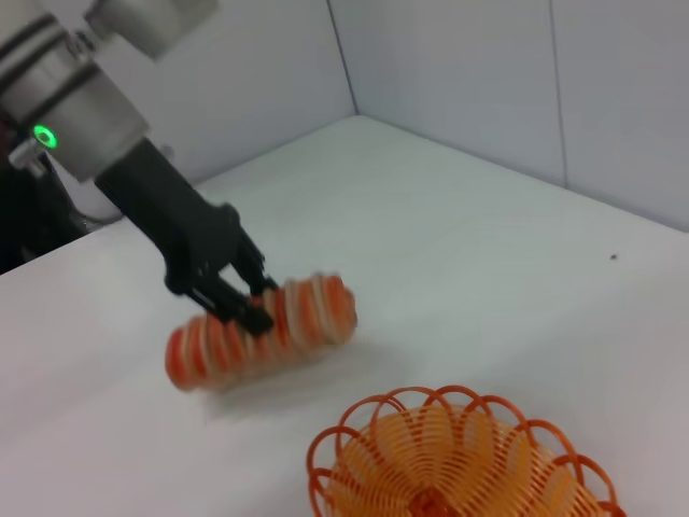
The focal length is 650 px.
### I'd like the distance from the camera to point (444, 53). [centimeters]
70.6 centimeters

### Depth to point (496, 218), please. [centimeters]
62.9 centimeters

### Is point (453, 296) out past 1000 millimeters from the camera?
No

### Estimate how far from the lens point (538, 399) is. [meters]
0.435 meters

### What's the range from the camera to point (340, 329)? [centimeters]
47.3 centimeters

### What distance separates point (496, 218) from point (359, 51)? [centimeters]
36.6 centimeters

